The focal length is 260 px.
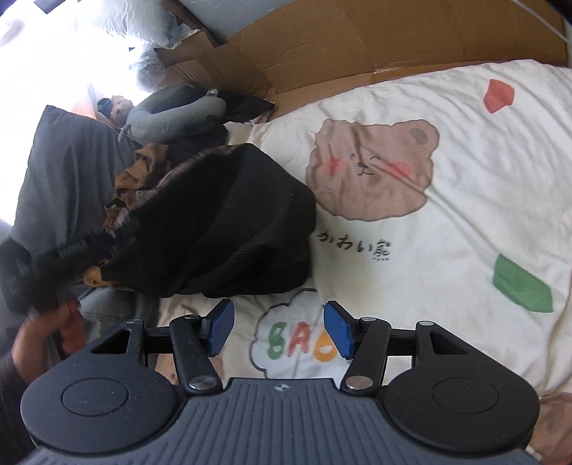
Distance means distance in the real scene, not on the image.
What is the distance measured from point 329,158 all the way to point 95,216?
0.586 metres

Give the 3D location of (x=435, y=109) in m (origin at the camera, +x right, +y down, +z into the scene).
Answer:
(0.229, -0.196, 0.314)

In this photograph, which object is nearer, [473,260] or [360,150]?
[473,260]

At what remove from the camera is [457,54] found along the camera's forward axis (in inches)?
12.63

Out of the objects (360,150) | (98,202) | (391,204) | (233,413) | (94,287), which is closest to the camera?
(233,413)

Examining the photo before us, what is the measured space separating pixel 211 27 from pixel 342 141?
512 millimetres

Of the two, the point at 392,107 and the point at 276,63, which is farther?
the point at 276,63

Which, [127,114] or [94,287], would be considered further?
[127,114]

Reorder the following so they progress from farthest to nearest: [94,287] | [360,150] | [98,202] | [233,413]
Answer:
[98,202] → [94,287] → [360,150] → [233,413]

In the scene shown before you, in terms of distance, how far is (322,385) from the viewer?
0.055 m

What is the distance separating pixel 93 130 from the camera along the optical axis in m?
0.553

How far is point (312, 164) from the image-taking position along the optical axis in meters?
0.404

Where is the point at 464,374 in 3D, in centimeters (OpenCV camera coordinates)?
(4.7, 3.5, 5.0)

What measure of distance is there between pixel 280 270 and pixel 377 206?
0.467 feet

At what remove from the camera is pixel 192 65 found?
61.0cm

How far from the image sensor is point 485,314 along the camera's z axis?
0.182 meters

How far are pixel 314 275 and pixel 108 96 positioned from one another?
819 mm

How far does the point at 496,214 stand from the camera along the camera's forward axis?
212mm

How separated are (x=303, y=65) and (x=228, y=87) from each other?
25.9cm

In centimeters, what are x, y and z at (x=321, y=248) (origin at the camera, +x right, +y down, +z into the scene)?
(4.9, 1.1, 33.2)

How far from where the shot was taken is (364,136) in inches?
14.62

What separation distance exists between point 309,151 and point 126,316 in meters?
0.453

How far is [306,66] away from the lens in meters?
0.542
